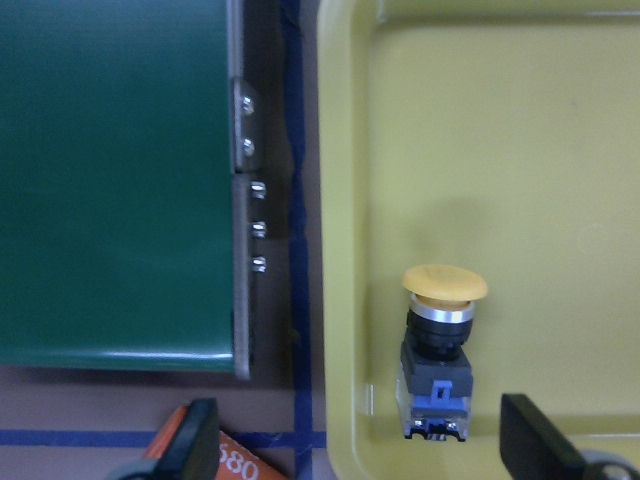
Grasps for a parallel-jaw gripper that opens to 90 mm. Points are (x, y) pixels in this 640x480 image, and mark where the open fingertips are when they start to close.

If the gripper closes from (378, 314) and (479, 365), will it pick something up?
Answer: Yes

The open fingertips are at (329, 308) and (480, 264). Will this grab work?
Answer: No

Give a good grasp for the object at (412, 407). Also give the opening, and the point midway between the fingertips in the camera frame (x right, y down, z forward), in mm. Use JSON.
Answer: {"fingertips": [[377, 342], [479, 343]], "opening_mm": 52, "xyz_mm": [54, 53, 238]}

